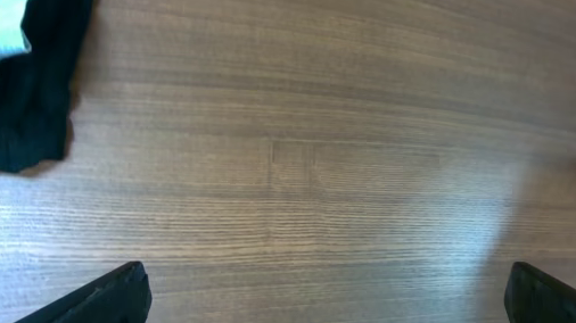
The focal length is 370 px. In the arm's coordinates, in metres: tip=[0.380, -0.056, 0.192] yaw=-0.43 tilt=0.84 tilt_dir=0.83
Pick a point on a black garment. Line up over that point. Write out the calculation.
Black garment: pixel (17, 131)
Going straight down, the gripper lands at: (239, 276)
Error right in the image: about -0.151 m
Error up in the image: about 0.088 m
Image right, in the arm's axes = (cos(yaw), sin(yaw)) = (cos(-0.43), sin(-0.43)) = (0.909, -0.417)
Image up, in the arm's axes = (-sin(yaw), cos(yaw)) = (0.417, 0.909)
Move = error right * image right + error up * image up = -0.151 * (0.909, -0.417) + 0.088 * (0.417, 0.909) = (-0.101, 0.143) m
Target = tip + move = (0.380, -0.056) + (-0.101, 0.143) = (0.279, 0.087) m
Length of the move = sqrt((-0.101)^2 + 0.143^2) = 0.175 m
Lined up already (within 0.02 m)? 0.175 >= 0.02, so no
